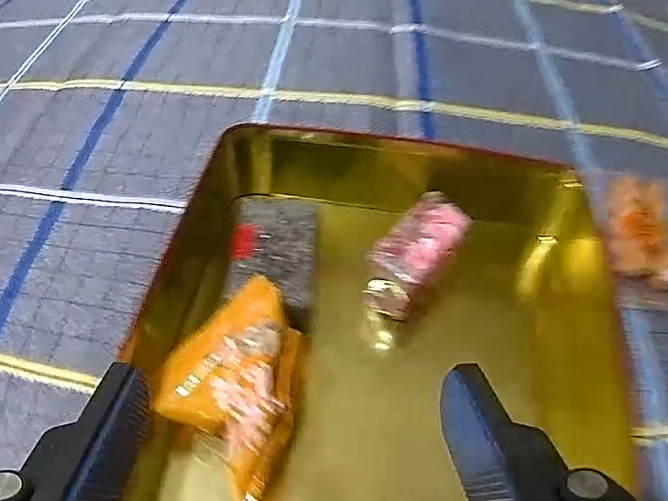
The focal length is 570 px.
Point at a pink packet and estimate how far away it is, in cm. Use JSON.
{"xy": [416, 254], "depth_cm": 23.1}
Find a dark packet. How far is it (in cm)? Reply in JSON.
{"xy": [278, 236], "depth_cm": 24.5}
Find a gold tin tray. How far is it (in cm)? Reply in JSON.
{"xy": [585, 340], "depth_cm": 21.3}
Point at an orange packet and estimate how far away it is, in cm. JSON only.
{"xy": [235, 383], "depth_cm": 19.0}
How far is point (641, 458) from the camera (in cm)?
19.5
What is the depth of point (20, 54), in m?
0.425
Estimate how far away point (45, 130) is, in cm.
34.8
